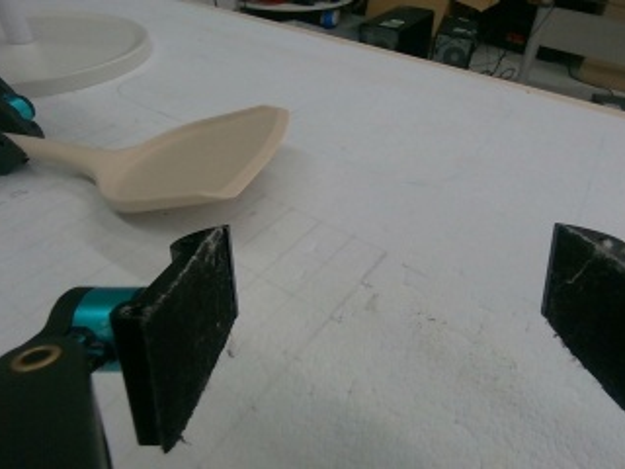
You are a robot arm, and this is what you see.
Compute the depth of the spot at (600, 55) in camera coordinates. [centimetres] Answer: ~156.5 cm
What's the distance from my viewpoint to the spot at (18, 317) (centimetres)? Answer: ~17.4 cm
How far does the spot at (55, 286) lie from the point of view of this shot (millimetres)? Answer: ~186 mm
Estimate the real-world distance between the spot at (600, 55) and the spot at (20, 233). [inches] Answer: ~78.0 in
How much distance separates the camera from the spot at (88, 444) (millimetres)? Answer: ~47 mm
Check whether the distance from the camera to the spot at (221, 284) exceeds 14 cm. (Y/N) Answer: N
